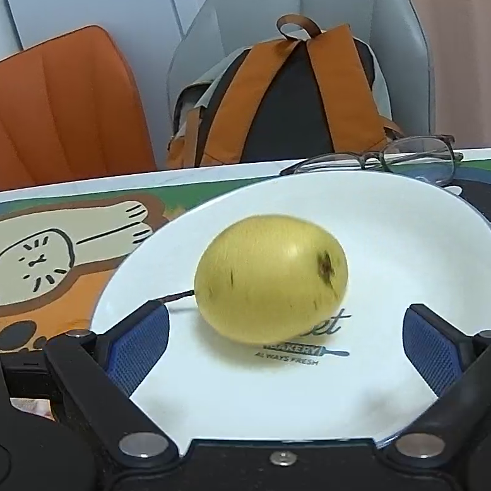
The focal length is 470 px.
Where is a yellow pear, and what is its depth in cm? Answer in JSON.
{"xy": [271, 276], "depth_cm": 19.6}
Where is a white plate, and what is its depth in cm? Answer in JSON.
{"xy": [414, 242], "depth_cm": 25.1}
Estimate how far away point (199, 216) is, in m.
0.29
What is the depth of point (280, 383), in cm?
20.6
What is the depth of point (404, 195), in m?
0.27
